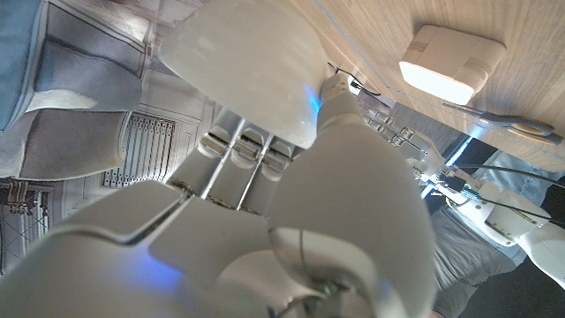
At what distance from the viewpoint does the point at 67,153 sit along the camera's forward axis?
460 millimetres

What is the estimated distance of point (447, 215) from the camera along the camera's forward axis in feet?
3.795

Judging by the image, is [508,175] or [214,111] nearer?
[214,111]

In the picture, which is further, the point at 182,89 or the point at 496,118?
the point at 182,89

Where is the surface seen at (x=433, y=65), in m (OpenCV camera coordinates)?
(0.199, -0.116, 0.250)

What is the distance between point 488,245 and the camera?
0.952 meters

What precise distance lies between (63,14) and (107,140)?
23.7cm

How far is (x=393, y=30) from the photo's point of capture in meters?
0.322

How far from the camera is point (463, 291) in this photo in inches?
40.53

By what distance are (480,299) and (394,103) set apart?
1095 millimetres

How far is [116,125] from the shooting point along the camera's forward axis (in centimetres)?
48.5

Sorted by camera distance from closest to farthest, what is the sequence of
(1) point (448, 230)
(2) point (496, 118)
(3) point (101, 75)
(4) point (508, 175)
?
(2) point (496, 118), (3) point (101, 75), (4) point (508, 175), (1) point (448, 230)

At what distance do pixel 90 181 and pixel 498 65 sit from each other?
802mm

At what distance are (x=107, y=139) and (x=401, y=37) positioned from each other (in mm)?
662

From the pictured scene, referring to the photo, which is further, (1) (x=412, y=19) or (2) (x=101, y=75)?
(2) (x=101, y=75)

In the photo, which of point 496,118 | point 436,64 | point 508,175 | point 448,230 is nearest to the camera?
point 436,64

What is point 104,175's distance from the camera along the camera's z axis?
1.606ft

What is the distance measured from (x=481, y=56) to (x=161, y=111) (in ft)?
2.019

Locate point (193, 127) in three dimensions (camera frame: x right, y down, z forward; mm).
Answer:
(-241, -94, 556)

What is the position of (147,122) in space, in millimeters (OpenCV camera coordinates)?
(-339, -99, 507)

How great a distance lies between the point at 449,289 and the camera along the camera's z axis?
3.489ft

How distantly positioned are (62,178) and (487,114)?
965 mm

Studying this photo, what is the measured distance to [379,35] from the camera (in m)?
0.368
